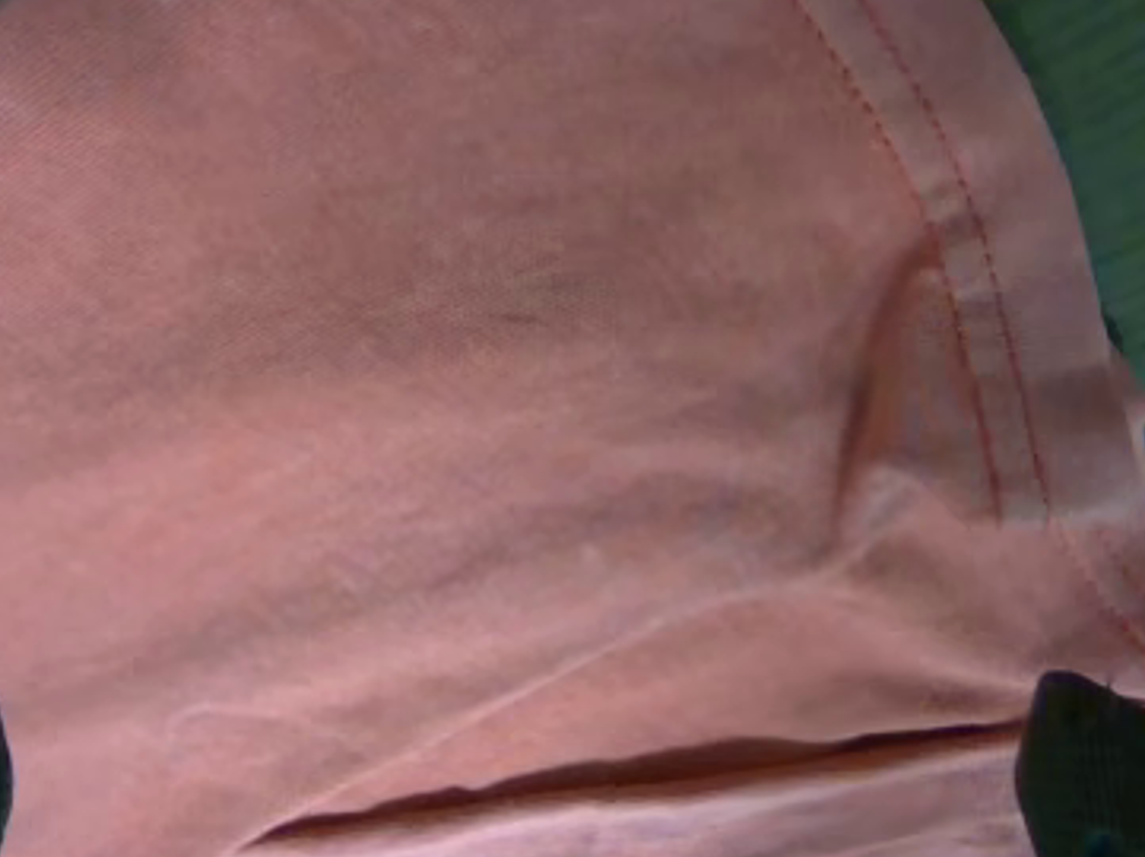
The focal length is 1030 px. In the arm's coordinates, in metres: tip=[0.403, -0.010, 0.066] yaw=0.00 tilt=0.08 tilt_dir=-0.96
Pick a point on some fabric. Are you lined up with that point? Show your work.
Fabric: pixel (410, 379)
Spot straight below the gripper: (483, 374)
Offset right in the picture ≈ -0.011 m
Offset up in the picture ≈ -0.001 m
Picture right, in the arm's axes = (cos(yaw), sin(yaw)) = (cos(0.00), sin(0.00)) = (1.000, 0.000)
Picture up, in the arm's axes = (-sin(yaw), cos(yaw)) = (0.000, 1.000)
Move = offset right × picture right + offset up × picture up = -0.011 × (1.000, 0.000) + (-0.001) × (0.000, 1.000) = (-0.011, -0.001) m
Target = tip + move = (0.403, -0.010) + (-0.011, -0.001) = (0.392, -0.011) m
Length of the move = √((-0.011)² + (-0.001)²) = 0.011 m
Lined up (within 0.02 m)? 0.011 < 0.02, so yes
